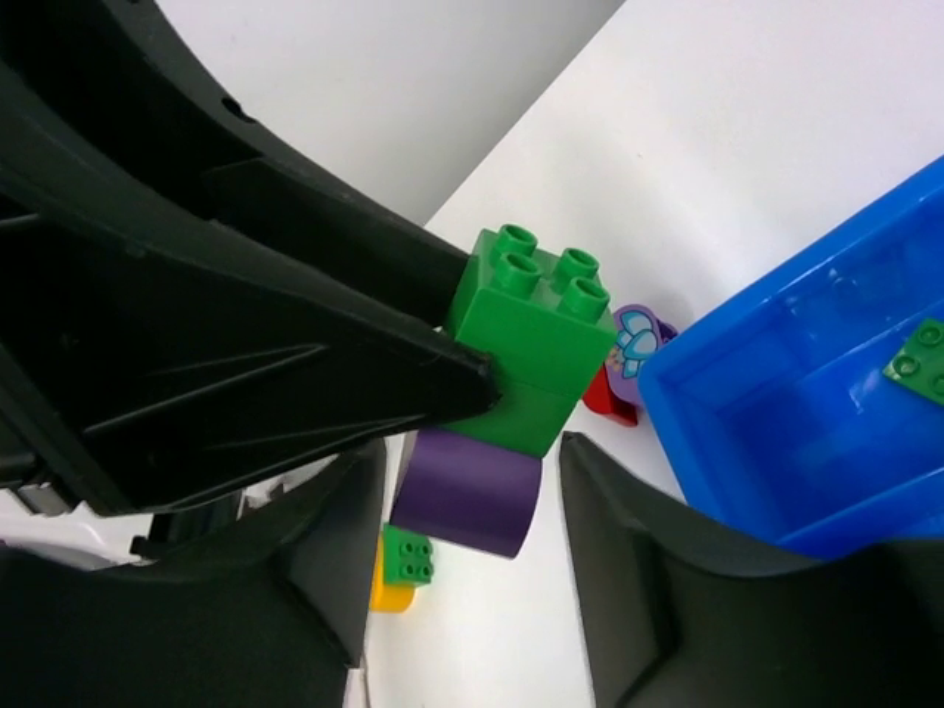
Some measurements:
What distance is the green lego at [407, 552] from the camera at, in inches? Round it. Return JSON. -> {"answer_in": 17}
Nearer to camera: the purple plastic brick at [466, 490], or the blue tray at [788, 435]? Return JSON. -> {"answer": "purple plastic brick"}
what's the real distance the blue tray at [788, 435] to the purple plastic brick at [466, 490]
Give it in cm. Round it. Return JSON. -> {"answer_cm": 22}
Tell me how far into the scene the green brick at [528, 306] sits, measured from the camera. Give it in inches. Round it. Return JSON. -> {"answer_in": 5}
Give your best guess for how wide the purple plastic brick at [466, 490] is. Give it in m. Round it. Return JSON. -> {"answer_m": 0.03}
